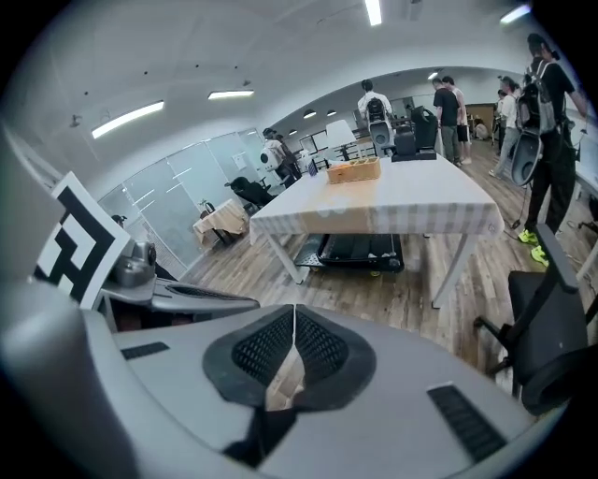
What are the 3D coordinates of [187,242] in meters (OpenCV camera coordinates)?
(-2.543, 0.131, 2.751)

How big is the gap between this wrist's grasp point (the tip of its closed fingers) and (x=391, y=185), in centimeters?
66.8

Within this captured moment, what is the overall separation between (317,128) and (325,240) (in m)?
4.81

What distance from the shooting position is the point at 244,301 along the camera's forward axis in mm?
129

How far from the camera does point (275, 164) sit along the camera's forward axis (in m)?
2.30

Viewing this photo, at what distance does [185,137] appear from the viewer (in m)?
2.50

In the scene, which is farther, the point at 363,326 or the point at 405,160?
the point at 405,160

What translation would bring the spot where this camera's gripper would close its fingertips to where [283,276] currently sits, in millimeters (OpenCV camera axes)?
(-147, 366, 1358)

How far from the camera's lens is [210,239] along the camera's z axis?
2.91 m

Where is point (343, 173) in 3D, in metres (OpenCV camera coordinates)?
(0.264, -0.371, 0.761)

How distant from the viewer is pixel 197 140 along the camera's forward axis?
2756 millimetres

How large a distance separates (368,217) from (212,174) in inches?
157.28

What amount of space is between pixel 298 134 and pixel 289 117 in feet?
2.28

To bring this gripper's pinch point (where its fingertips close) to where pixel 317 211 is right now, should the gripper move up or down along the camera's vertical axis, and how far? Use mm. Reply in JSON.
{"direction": "up", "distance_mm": 167}

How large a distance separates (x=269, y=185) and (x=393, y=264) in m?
3.81

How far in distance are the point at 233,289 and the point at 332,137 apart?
1884 mm

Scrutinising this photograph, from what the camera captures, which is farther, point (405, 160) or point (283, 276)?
point (283, 276)

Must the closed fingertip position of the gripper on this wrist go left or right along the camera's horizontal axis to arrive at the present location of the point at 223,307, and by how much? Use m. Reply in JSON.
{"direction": "left", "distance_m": 0.053}

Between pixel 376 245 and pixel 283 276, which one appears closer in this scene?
pixel 376 245

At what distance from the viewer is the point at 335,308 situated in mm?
966

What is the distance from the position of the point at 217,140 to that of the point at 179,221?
245.1 centimetres

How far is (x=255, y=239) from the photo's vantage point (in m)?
0.99

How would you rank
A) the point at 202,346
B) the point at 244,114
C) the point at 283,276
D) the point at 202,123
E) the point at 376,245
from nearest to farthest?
the point at 202,346, the point at 376,245, the point at 283,276, the point at 202,123, the point at 244,114

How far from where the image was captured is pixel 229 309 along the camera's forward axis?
10.2cm

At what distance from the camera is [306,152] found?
108.6 cm

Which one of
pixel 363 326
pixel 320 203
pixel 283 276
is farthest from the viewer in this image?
pixel 283 276

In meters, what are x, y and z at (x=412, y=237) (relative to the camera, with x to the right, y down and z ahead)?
(1.102, 0.001, 1.139)
